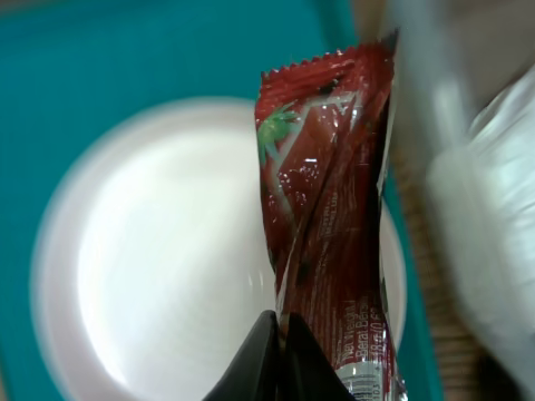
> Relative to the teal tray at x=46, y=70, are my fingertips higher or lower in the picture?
In the picture, the fingertips appear lower than the teal tray at x=46, y=70.
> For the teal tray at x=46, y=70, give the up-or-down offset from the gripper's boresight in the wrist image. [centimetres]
Nudge it 5 centimetres up.
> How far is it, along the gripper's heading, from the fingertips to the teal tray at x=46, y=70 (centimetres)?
Something like 12 centimetres.
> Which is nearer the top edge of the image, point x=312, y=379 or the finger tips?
The finger tips are closer to the top edge than point x=312, y=379.
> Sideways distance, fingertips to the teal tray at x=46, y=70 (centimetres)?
Should be 12 centimetres left.
